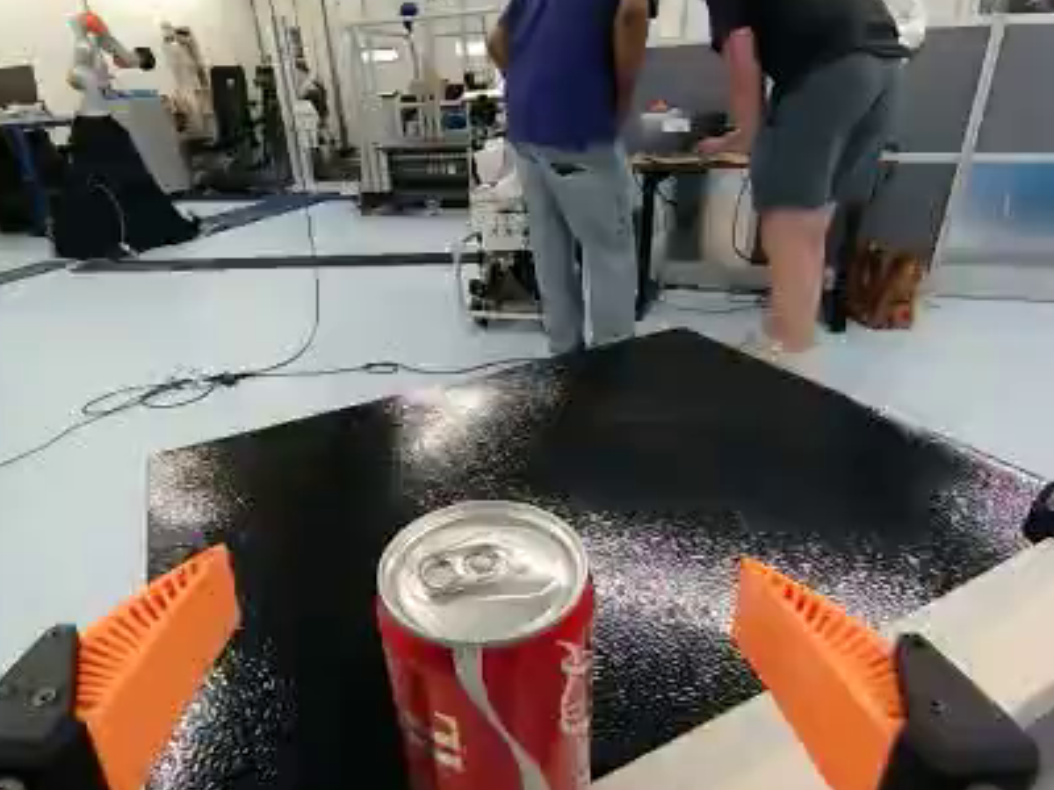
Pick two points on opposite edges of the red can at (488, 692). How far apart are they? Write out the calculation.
Actual span ≈ 4.9 cm
Edge pixels: (393, 692), (588, 692)
Span in the image = 588 − 393 = 195 px
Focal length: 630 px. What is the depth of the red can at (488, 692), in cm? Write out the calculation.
Distance from the camera = focal length × actual span / span in the image = 630 × 4.9 / 195 = 15.8 cm
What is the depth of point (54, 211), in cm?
486.8
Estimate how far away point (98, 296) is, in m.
3.958
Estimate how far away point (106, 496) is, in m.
1.872
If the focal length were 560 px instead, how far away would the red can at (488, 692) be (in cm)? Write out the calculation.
Distance from the camera = focal length × actual span / span in the image = 560 × 4.9 / 195 = 14.1 cm
